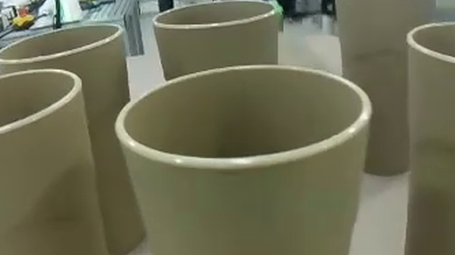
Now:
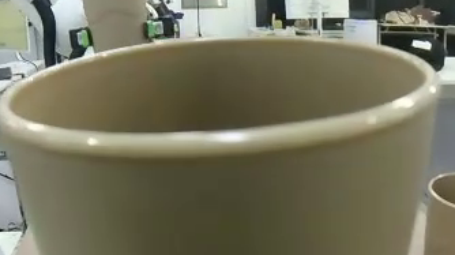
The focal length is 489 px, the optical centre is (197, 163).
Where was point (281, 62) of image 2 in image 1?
moved
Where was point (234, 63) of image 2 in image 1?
moved
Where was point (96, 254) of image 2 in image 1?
on the gripper
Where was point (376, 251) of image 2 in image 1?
on the gripper
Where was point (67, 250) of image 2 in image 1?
on the gripper
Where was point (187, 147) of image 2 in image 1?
moved
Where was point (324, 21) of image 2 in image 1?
out of view
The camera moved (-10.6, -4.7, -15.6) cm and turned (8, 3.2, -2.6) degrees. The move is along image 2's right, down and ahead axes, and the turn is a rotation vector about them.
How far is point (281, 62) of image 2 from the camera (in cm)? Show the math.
Match in image 1: it moved, so can't triangulate
Depth ≈ 10.5 cm
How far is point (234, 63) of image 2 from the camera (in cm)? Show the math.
Match in image 1: it moved, so can't triangulate
Depth ≈ 10.9 cm
